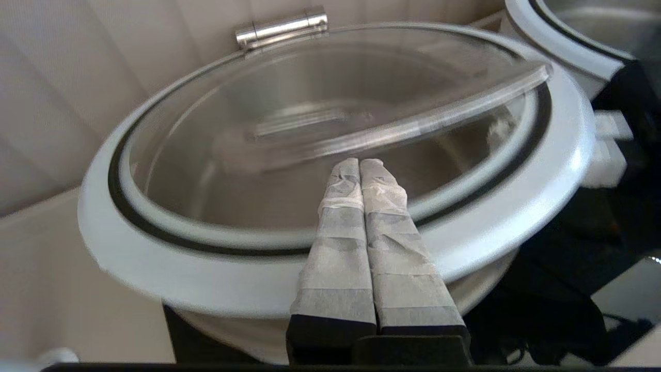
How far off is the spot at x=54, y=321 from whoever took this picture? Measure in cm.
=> 33.7 cm
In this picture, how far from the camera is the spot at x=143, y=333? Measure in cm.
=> 32.2 cm
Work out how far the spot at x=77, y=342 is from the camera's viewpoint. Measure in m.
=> 0.321 m
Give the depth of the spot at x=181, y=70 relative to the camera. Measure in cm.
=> 41.6 cm
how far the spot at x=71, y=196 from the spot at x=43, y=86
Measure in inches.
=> 5.4 in
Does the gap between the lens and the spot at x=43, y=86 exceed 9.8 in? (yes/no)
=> Yes
